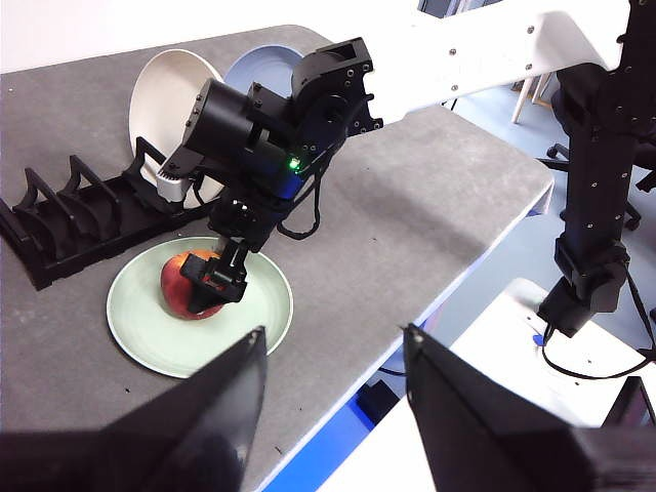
What's the forward offset of the apple near column 190, row 286 from the fingertips along the tool axis (cm)? No need to be exact. Digits only.
Answer: 33
right of the claw: the apple near column 190, row 286? Write 1 for yes and 0 for no.
Answer: 0
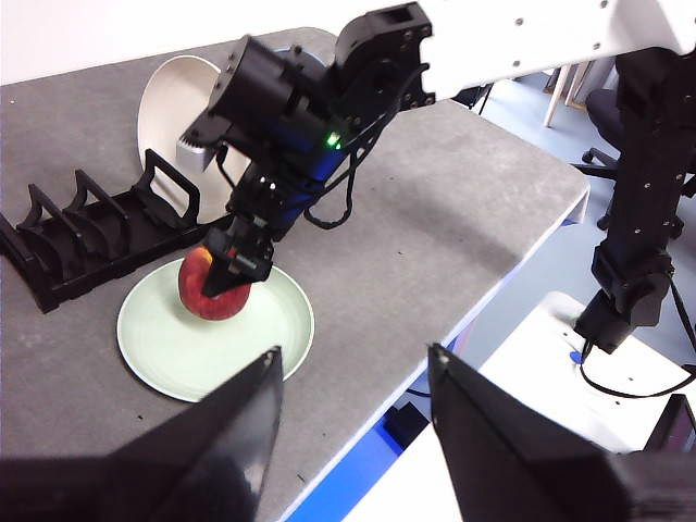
What's the forward offset of the apple near column 218, row 308 from the fingertips along the tool axis (cm)? No need to be exact. Digits only.
Answer: 33
right of the claw: the plate near column 163, row 347? Write 1 for yes and 0 for no.
Answer: 0
